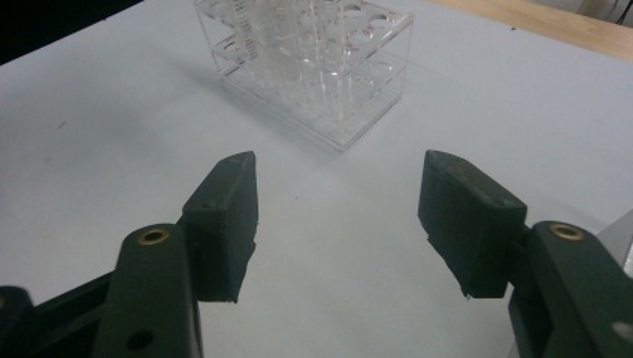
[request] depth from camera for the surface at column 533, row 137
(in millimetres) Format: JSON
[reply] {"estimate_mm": 243}
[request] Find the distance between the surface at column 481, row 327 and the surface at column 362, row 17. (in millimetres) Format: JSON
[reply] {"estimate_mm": 209}
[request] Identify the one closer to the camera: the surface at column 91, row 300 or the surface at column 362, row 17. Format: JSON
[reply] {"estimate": "surface at column 91, row 300"}
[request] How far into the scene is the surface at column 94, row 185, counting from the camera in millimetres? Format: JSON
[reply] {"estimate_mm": 247}
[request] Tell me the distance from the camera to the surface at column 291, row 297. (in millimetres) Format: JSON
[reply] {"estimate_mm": 189}
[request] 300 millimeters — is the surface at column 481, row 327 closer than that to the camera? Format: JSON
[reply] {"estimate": true}
